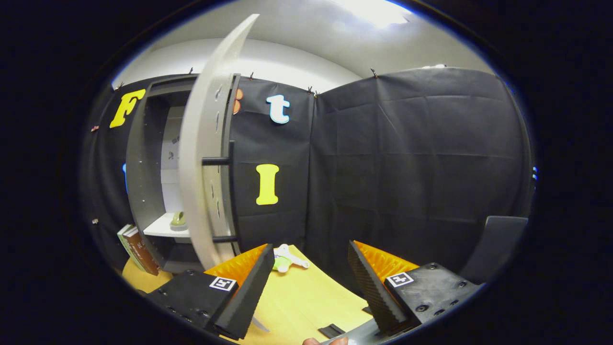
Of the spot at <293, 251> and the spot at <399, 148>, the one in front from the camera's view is the spot at <399, 148>.
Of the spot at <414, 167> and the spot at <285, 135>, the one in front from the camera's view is the spot at <414, 167>.
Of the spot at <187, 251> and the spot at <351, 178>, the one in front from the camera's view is the spot at <187, 251>.
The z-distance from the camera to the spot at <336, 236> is 89 centimetres.
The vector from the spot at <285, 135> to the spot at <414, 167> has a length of 74 centimetres.
